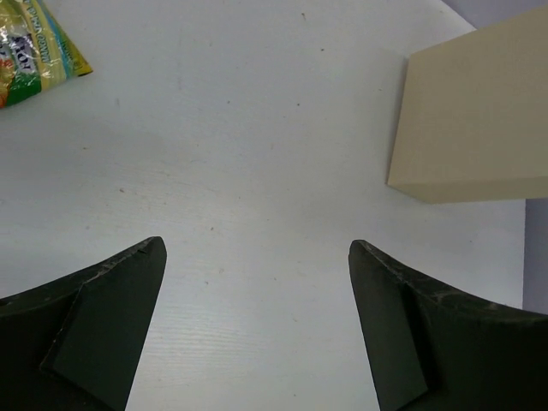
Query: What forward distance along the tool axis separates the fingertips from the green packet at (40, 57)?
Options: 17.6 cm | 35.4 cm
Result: 17.6 cm
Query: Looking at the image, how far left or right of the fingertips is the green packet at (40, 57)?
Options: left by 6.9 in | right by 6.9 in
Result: left by 6.9 in
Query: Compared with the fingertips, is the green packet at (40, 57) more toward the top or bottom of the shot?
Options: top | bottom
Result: top
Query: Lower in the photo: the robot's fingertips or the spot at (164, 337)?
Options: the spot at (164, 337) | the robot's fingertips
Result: the spot at (164, 337)
